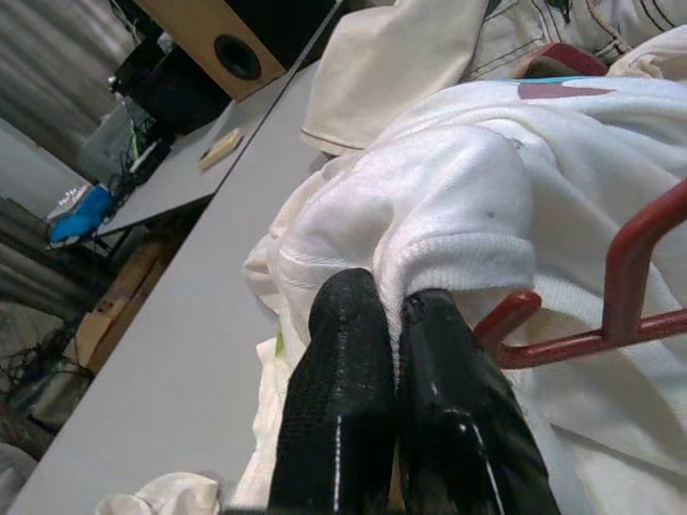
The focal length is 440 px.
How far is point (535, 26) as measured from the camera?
30.1 centimetres

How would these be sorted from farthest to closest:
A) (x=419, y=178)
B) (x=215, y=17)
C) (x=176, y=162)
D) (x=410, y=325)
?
1. (x=176, y=162)
2. (x=215, y=17)
3. (x=419, y=178)
4. (x=410, y=325)

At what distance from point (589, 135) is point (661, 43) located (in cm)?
18.2

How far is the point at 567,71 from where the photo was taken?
270mm

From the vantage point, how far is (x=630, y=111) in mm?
132

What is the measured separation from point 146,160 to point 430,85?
1.036 meters

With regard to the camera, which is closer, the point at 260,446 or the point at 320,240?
the point at 320,240

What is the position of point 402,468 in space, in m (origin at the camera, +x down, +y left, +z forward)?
(0.032, -0.009, 0.066)

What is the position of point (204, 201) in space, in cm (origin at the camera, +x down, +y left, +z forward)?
(-10.5, 24.8, 76.8)

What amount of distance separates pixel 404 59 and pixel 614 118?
27.9cm

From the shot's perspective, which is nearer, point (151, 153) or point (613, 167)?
point (613, 167)

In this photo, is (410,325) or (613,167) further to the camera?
(613,167)

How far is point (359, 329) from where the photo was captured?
7.0cm

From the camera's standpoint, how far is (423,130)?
0.113 m

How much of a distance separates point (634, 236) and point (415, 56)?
34.0 cm

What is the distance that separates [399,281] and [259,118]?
796mm

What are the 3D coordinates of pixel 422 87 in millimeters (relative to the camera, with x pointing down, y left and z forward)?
(-151, -68, 376)

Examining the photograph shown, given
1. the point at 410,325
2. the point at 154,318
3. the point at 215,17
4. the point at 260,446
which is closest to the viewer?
the point at 410,325

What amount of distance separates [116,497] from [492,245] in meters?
0.417

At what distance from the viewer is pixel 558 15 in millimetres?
285

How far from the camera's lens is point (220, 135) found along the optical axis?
0.928m

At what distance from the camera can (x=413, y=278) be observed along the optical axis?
8.2 centimetres

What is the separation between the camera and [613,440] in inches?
5.43
